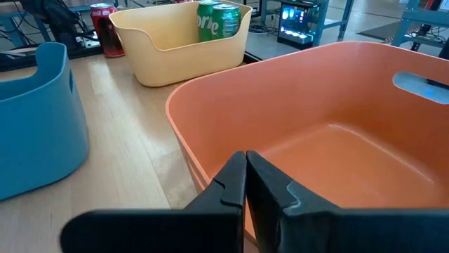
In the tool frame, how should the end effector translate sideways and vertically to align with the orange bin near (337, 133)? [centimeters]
15.0 centimeters to the right, 6.8 centimeters down.

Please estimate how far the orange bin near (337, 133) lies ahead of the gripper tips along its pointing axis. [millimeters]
201 millimeters.

